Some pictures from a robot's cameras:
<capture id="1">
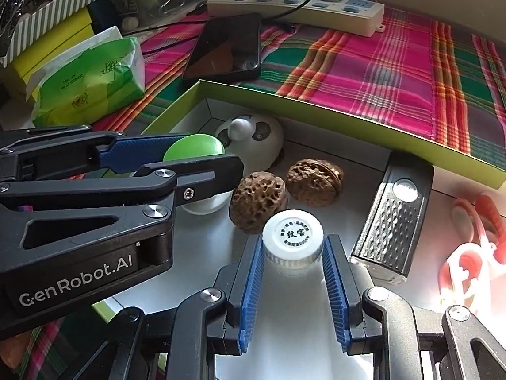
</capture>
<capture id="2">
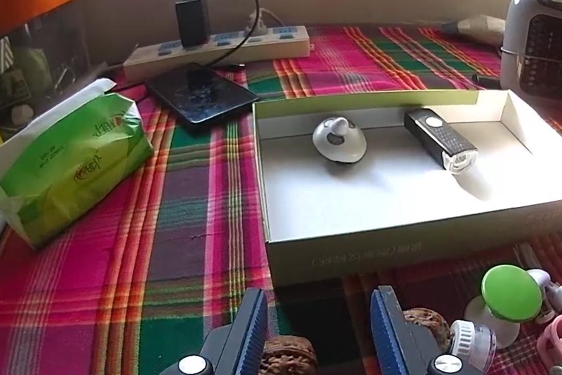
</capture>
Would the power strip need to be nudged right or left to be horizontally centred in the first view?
left
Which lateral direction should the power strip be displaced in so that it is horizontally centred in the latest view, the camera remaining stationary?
right
